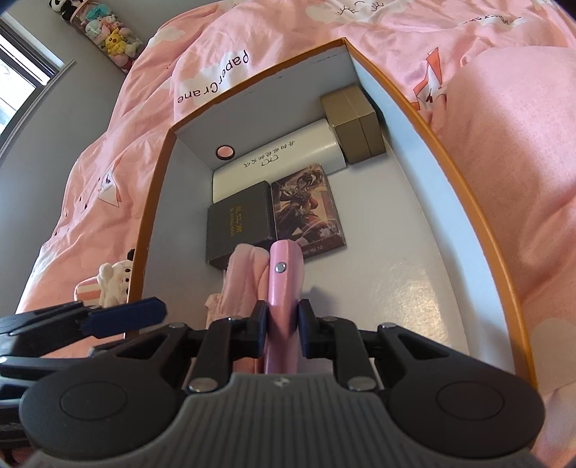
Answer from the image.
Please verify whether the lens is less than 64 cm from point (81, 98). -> No.
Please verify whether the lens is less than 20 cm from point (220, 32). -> No.
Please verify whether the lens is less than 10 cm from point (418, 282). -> No.
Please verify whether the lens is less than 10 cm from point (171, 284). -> No.
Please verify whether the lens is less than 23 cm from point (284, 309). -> Yes.
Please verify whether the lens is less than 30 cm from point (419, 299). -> Yes.
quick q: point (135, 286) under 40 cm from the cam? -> Yes.
